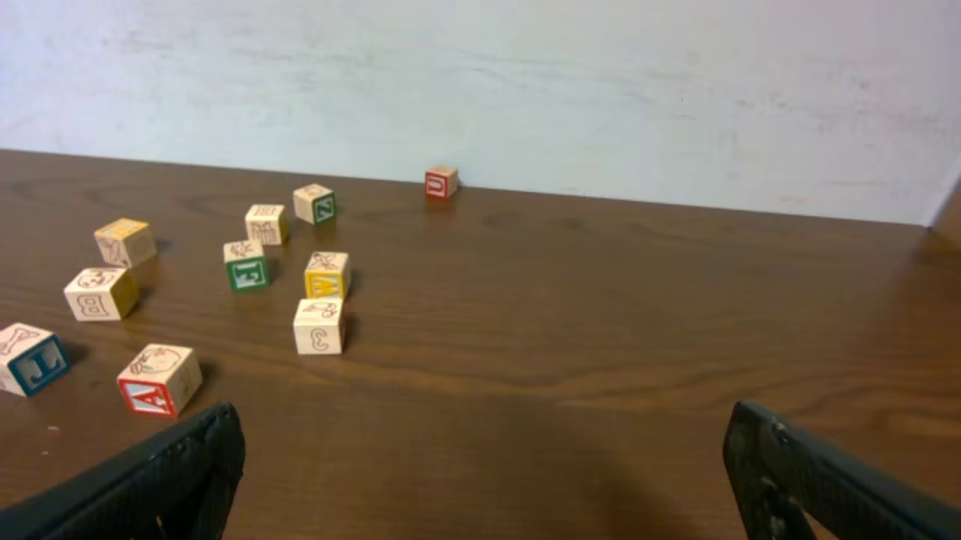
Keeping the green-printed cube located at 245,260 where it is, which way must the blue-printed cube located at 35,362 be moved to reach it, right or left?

right

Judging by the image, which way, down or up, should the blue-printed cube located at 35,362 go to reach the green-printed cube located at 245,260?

up

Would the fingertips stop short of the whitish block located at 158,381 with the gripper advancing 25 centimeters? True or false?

False

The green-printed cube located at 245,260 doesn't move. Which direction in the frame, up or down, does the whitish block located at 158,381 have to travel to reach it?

up

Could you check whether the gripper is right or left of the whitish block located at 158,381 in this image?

right

